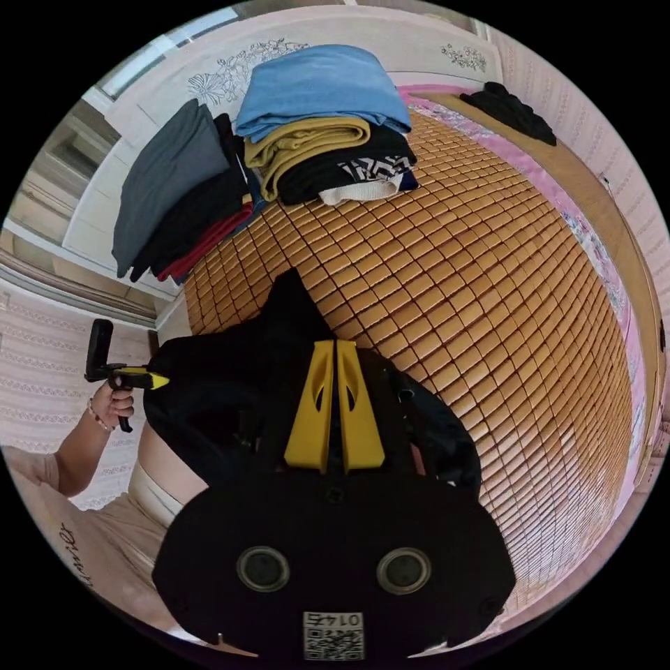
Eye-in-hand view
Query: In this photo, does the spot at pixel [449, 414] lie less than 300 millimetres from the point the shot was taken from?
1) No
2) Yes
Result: 2) Yes
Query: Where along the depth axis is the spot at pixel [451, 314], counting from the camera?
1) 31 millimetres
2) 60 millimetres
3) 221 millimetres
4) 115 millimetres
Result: 3) 221 millimetres
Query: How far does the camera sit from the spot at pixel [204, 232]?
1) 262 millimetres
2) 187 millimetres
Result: 1) 262 millimetres
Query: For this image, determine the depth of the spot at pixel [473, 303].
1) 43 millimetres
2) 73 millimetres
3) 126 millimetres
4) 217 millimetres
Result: 4) 217 millimetres
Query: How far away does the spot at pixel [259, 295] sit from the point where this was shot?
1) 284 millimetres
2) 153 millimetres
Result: 1) 284 millimetres
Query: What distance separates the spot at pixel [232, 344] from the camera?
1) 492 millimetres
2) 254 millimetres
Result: 2) 254 millimetres
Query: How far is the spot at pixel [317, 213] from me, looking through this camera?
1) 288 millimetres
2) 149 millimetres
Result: 1) 288 millimetres
